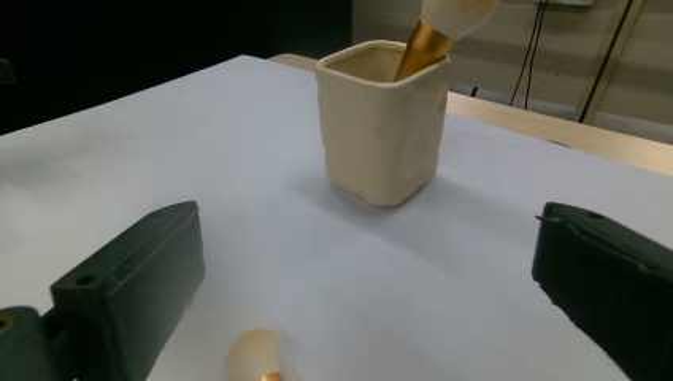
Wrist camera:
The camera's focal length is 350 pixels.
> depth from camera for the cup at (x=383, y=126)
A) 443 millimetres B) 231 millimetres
B
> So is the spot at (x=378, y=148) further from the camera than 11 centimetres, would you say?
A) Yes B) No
A
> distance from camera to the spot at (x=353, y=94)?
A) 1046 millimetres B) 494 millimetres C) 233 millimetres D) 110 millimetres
C
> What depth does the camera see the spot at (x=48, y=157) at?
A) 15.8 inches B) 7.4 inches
A
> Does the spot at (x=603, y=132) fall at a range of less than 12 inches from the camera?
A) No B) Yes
A
